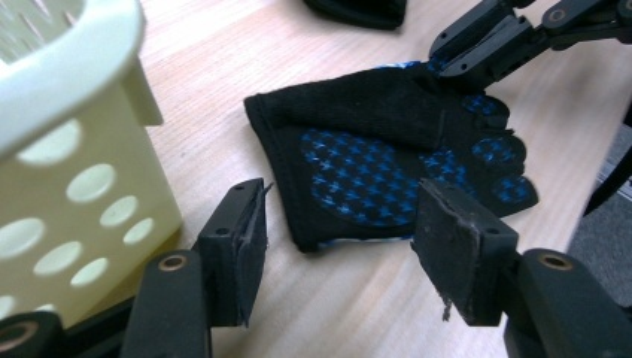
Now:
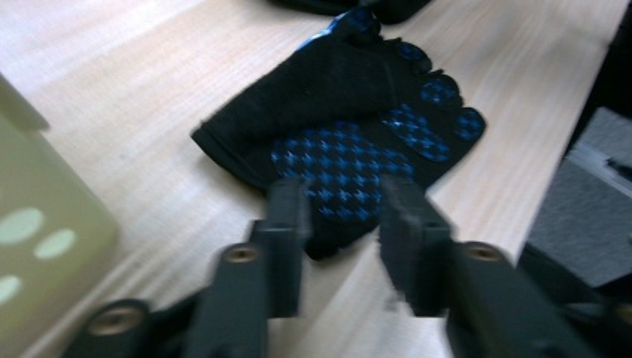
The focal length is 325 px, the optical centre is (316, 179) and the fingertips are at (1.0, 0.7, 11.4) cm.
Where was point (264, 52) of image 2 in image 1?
[311, 62]
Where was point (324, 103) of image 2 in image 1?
[366, 116]
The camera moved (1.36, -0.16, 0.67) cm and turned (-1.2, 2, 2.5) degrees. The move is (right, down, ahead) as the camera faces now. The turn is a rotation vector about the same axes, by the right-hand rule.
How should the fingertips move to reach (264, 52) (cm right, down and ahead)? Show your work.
In image 1: (311, 62)
Lens distortion: small
Without the rotation = (311, 62) rotated by (1.2, -2, -2.5) degrees = (294, 55)
Disparity in x = 294 − 264 = 30 px
Pixels from centre = 294 − 316 = -22 px
Depth = (focal length × move right − pixels from centre × move ahead) ÷ disparity = (325 × 1.36 − (-22) × 0.67) ÷ 30 = (442 − (-14.74)) ÷ 30 = 456.74 ÷ 30 = 15.2 cm
Right of the camera = (x − centre x) × depth ÷ focal length = (264 − 316) × 15.2 ÷ 325 = -2.4 cm
Down from the camera = (y − centre y) × depth ÷ focal length = (52 − 179) × 15.2 ÷ 325 = -5.9 cm
From the fingertips = (right, down, depth) − fingertips = (-2.4, -5.9, 15.2) − (1.0, 0.7, 11.4) = (-3.4, -6.6, 3.8) cm
Would the fingertips close on that exact spot? no
